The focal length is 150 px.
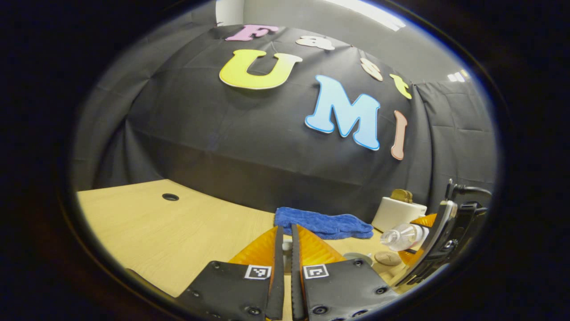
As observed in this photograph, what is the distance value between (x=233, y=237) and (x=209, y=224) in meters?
0.07

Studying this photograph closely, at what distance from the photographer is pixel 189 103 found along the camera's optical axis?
42.6cm

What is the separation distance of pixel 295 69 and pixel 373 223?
0.88m

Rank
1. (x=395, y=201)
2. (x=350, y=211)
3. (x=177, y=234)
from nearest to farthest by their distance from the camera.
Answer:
(x=177, y=234) < (x=395, y=201) < (x=350, y=211)

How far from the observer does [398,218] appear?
0.38 m

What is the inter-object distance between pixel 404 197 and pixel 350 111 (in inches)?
18.67

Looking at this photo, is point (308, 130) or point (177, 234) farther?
point (308, 130)

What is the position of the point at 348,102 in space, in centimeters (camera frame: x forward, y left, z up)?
(54.0, -28.5, 32.0)

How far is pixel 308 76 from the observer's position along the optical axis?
52.0cm

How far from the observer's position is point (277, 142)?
1.637 feet

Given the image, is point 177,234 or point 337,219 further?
point 337,219

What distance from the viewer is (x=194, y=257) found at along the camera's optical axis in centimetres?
14.6

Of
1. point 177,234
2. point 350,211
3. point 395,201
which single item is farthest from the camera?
point 350,211

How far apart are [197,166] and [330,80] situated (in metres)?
0.71

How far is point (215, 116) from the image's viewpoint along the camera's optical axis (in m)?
0.45

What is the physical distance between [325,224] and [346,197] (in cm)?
19.8

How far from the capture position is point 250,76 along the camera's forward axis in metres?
0.46

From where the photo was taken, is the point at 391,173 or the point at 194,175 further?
the point at 391,173

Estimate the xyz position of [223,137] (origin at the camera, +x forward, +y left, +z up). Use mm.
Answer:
(468, 222, 113)

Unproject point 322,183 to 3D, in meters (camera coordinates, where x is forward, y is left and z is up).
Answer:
(0.527, -0.141, -0.078)

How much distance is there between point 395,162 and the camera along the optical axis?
22.60 inches

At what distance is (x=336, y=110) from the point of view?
530 mm

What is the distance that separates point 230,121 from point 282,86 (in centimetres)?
26.0
